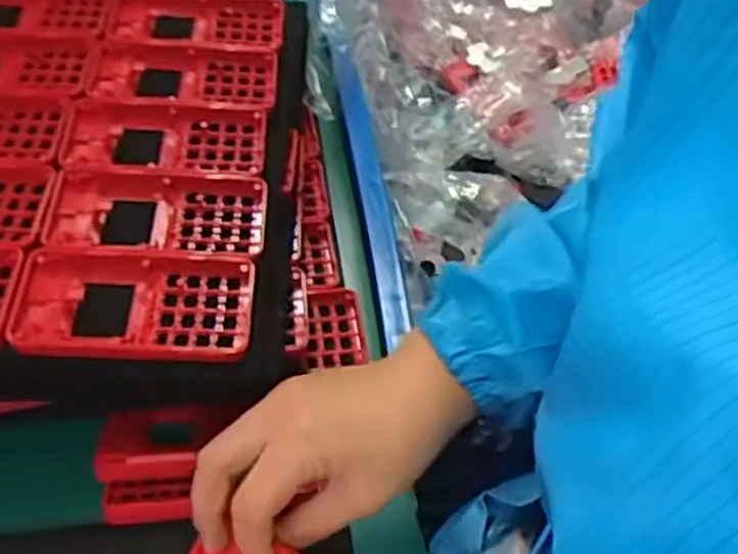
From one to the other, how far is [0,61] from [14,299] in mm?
202

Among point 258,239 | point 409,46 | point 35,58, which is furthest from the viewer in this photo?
point 409,46

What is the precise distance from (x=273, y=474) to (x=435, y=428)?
3.15 inches

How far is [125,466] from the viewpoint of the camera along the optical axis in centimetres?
45.8

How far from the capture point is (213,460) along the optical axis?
1.140 ft

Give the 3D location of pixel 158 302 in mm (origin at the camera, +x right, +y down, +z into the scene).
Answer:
(-115, 14, 427)

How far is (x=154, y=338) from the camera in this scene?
414 millimetres

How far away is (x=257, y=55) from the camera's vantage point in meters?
0.552

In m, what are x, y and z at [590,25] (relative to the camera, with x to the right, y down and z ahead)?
(0.261, -0.297, 0.918)

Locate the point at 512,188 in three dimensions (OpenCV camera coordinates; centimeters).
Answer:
(13.1, -8.1, 71.0)

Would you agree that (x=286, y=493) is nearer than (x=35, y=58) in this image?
Yes

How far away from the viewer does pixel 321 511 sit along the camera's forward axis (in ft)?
1.171

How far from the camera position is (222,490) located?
35.6 cm

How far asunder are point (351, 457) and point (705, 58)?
219 millimetres

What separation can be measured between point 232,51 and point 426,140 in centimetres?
24.4

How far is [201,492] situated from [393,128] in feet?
1.449

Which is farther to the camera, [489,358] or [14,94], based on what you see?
[14,94]

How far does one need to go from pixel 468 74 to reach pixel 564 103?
10.5 cm

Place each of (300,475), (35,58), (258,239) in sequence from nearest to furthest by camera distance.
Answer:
1. (300,475)
2. (258,239)
3. (35,58)

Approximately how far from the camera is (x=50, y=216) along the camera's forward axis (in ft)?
1.505

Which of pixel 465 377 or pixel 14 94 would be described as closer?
pixel 465 377

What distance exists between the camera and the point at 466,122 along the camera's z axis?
0.751 m

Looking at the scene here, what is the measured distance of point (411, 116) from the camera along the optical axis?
0.750 meters
